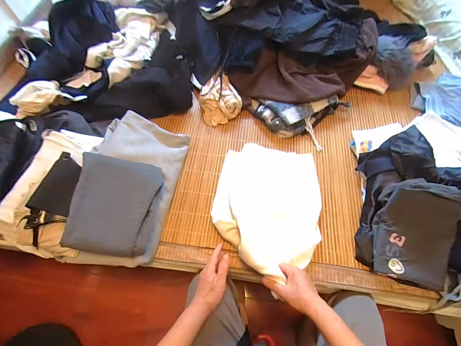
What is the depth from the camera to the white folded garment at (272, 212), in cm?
62.5
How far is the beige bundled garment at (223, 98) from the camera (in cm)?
79.9
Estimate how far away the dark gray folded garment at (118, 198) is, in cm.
53.1
